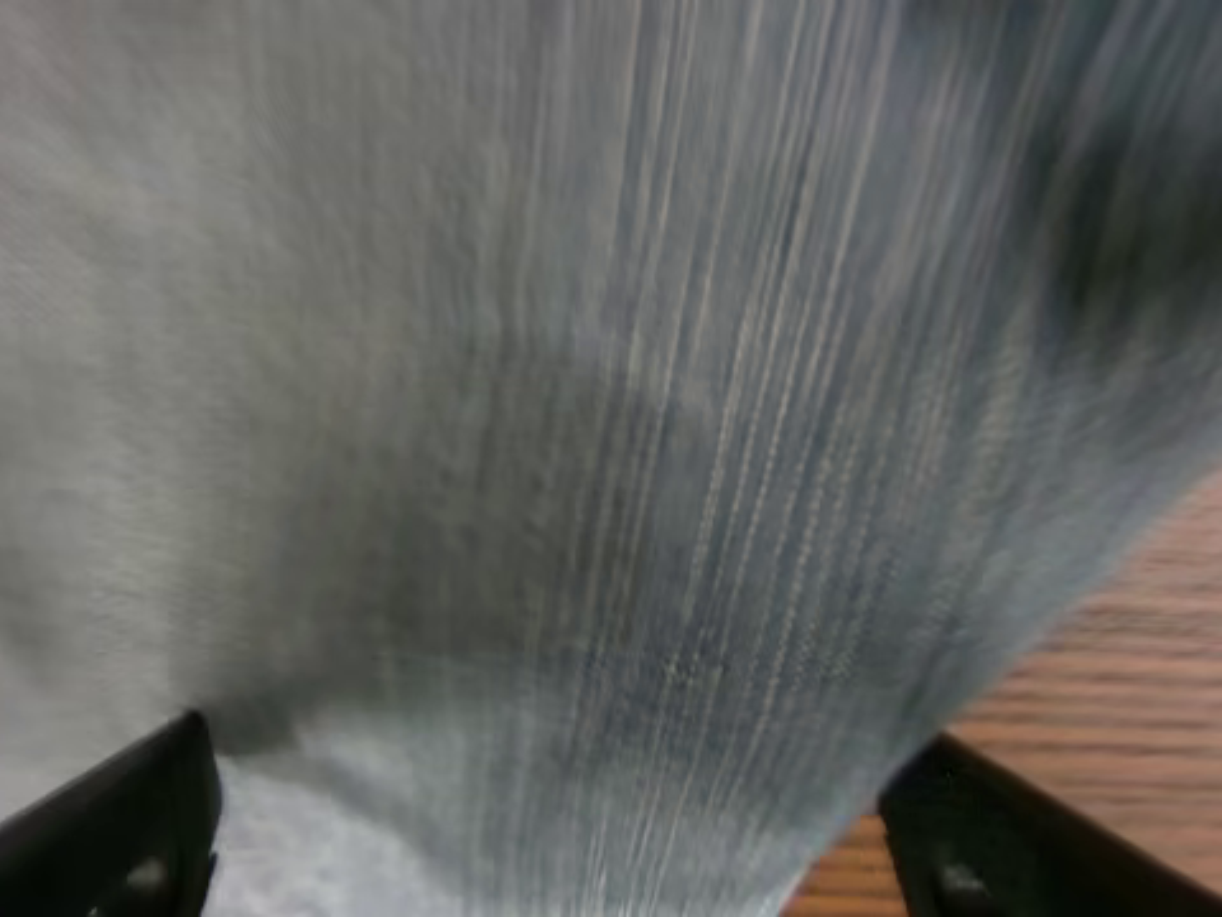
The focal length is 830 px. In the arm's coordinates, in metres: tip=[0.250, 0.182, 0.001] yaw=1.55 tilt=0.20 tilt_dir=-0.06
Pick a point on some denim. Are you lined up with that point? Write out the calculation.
Denim: at (515, 393)
Where the gripper would land: (567, 691)
Gap right in the picture ≈ -0.005 m
Gap up in the picture ≈ 0.042 m
Picture right, in the arm's axes = (cos(yaw), sin(yaw)) = (cos(1.55), sin(1.55)) = (0.021, 1.000)
Picture up, in the arm's axes = (-sin(yaw), cos(yaw)) = (-1.000, 0.021)
Move = gap right × picture right + gap up × picture up = -0.005 × (0.021, 1.000) + 0.042 × (-1.000, 0.021) = (-0.042, -0.004) m
Goal = tip + move = (0.250, 0.182) + (-0.042, -0.004) = (0.208, 0.178) m
Distance to move = √((-0.042)² + (-0.004)²) = 0.042 m
Lined up (within 0.02 m)? 0.042 ≥ 0.02, so no
